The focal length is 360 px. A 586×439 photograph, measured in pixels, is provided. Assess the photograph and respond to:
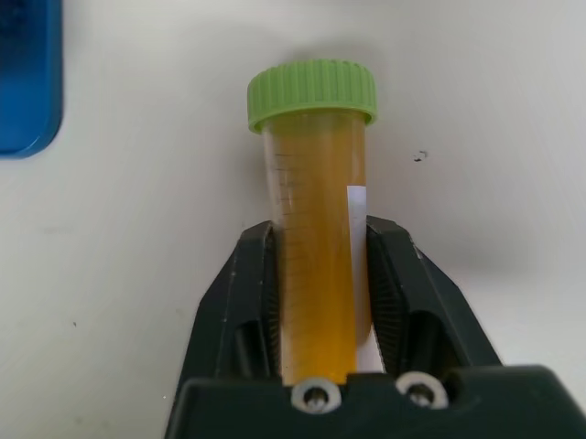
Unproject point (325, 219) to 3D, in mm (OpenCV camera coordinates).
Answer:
(9, 0, 84)

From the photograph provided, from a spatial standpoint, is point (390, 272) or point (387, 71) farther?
point (387, 71)

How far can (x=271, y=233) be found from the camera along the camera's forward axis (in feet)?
0.302

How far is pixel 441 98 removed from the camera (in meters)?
0.103

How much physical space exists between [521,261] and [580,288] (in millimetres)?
19

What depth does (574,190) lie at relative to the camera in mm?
101

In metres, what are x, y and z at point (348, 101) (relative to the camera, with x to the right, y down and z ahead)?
(0.014, -0.027, 0.082)

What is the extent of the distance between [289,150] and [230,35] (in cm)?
5.1

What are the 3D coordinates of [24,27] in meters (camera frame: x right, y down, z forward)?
(-0.081, -0.059, 0.110)

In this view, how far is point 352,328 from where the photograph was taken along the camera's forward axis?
0.286ft

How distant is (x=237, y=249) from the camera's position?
0.270ft

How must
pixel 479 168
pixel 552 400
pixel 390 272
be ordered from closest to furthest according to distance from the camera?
pixel 552 400 → pixel 390 272 → pixel 479 168

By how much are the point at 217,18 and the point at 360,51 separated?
0.046 m

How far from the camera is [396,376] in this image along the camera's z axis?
71 millimetres

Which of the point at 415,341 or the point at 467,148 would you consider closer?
the point at 415,341

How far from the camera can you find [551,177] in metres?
0.101

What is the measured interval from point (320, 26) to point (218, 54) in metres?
0.032

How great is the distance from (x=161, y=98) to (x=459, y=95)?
91 millimetres

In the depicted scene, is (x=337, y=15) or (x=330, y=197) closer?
(x=330, y=197)

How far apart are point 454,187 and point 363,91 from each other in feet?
0.133

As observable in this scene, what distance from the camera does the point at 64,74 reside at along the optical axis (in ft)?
0.389

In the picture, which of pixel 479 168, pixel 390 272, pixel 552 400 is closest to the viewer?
pixel 552 400

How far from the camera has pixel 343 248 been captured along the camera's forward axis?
8.4 cm
